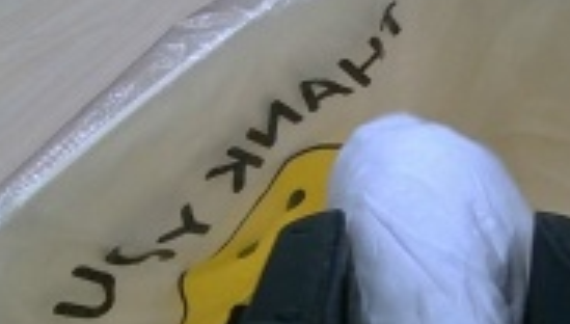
[request] The spot at 341,10 is how far from the spot at 182,147?
A) 1.1 inches
B) 2.0 inches
[reply] B) 2.0 inches
[request] In this picture, how far from the camera is the spot at 387,17?
A) 11.7 inches
B) 7.1 inches
C) 4.3 inches
D) 2.6 inches
[reply] B) 7.1 inches
[request] Would you say the spot at 23,23 is behind the spot at 555,160, depth-wise, from the camera's view?
A) No
B) Yes
[reply] B) Yes
[request] Estimate the distance from the camera to the spot at 341,10.
A) 6.7 inches
B) 4.6 inches
[reply] A) 6.7 inches
[request] Depth to the spot at 182,147, please.
A) 12.3 inches
B) 23.8 inches
C) 46.4 inches
D) 6.3 inches
[reply] D) 6.3 inches
[request] Given the spot at 157,135 and the spot at 79,10, return the one closer to the camera.
A) the spot at 157,135
B) the spot at 79,10
[reply] A) the spot at 157,135
